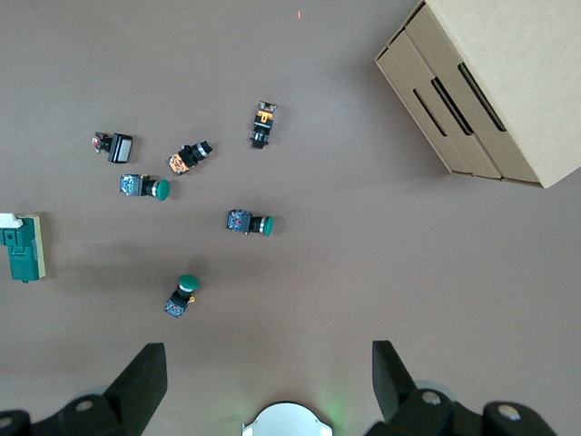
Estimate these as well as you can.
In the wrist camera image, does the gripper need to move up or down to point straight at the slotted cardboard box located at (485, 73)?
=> up
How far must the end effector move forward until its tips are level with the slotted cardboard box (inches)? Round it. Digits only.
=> 9
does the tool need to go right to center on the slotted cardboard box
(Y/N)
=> Y.
